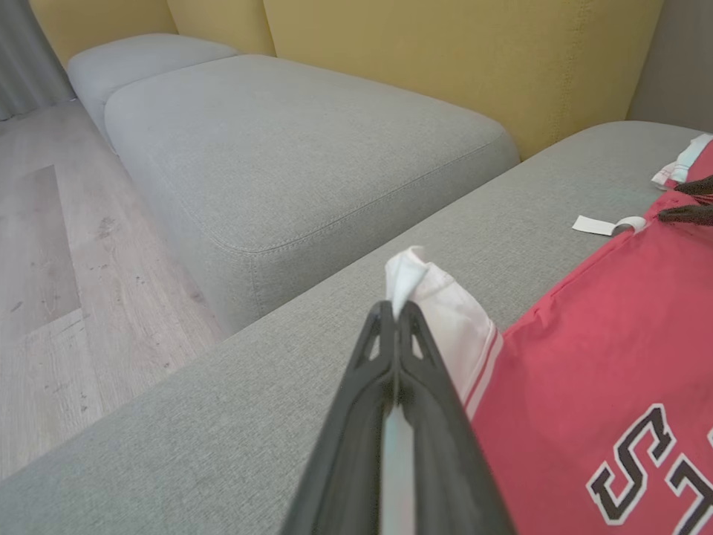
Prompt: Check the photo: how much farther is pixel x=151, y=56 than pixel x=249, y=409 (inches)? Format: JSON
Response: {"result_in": 47.6}

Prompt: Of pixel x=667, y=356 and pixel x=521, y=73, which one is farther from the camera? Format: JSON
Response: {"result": "pixel x=521, y=73"}

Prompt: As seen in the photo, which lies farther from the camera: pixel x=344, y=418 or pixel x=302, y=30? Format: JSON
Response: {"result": "pixel x=302, y=30"}

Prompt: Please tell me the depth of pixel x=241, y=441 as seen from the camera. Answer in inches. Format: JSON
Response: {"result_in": 8.9}

